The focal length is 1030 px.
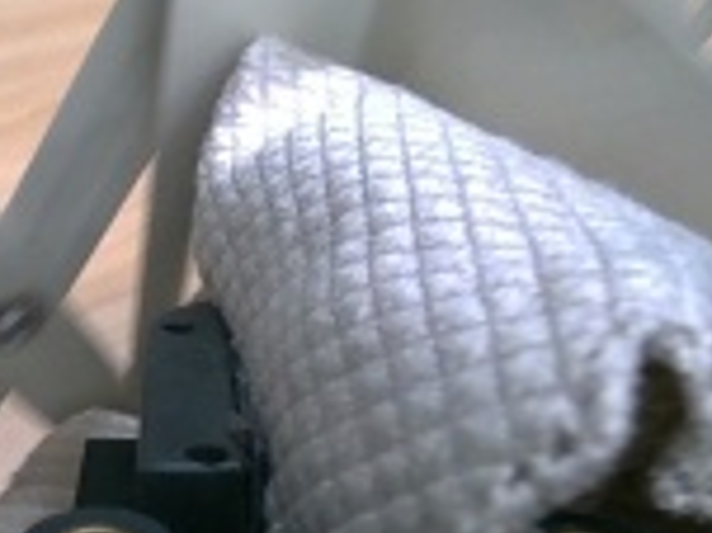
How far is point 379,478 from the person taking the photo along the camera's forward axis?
2.96 inches

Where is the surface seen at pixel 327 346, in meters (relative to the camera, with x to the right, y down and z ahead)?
(-0.002, 0.006, 0.081)

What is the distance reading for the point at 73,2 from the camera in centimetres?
30.6

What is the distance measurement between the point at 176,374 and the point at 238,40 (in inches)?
1.19

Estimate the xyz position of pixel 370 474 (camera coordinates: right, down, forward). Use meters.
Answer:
(0.001, 0.015, 0.076)

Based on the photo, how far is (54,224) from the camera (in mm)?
110

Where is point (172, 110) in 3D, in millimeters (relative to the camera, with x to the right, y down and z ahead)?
(-17, -14, 94)

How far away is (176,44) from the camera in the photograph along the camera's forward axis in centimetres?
9.1

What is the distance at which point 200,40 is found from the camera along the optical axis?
0.092 metres

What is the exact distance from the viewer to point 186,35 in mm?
95

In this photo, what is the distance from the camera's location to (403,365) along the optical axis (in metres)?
0.077

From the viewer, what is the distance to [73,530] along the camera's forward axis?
2.74 inches

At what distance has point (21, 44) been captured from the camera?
0.290m
